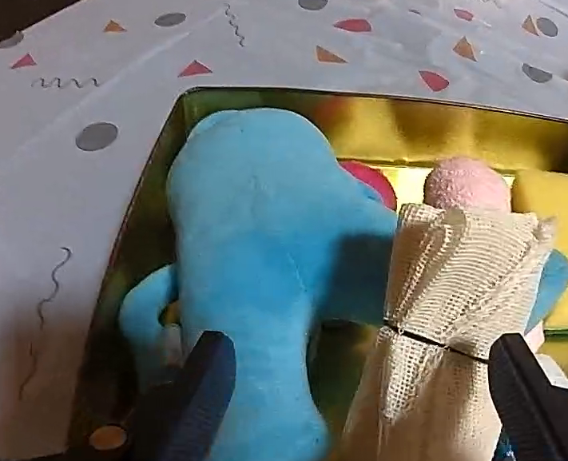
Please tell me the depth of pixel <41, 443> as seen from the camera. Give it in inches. 7.3 inches.
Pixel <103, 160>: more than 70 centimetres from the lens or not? No.
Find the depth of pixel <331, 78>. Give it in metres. 0.375 metres.
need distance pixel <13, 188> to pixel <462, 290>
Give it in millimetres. 277 millimetres.
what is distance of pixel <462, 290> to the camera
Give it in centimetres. 12.3 centimetres.
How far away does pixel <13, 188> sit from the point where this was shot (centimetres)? 28.2 centimetres.
